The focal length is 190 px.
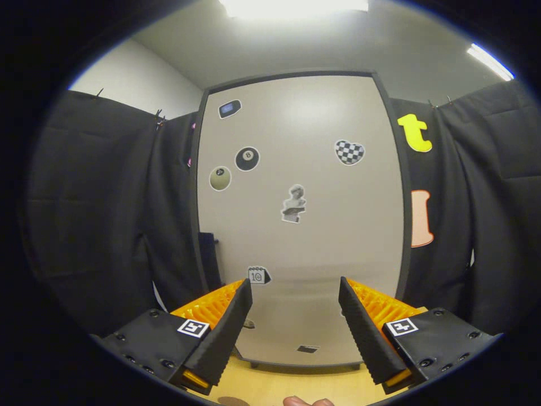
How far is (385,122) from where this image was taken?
9.29 inches

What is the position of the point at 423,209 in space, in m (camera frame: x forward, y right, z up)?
(0.631, 0.725, -0.030)

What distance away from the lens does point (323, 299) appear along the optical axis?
0.263 meters

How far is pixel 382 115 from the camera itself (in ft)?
0.778

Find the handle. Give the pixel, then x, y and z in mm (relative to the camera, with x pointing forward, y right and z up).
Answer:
[209,259], at (273, -104, -104)

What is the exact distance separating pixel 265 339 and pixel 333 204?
36.8 cm

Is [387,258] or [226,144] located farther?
[226,144]

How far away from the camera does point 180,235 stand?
2.830 feet

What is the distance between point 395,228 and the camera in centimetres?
23.2

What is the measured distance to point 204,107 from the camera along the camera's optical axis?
33.2cm

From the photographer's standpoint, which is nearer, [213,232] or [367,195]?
[367,195]

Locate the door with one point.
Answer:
(299, 225)

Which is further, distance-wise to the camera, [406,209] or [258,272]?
[258,272]

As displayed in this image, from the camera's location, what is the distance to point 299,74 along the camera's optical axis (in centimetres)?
27.6

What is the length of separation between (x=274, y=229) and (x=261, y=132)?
188mm

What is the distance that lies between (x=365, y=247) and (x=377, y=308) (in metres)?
0.186

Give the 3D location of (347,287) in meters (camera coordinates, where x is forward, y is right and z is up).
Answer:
(0.117, 0.059, -0.076)

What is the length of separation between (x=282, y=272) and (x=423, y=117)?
1147mm

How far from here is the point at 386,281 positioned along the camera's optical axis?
0.760 ft
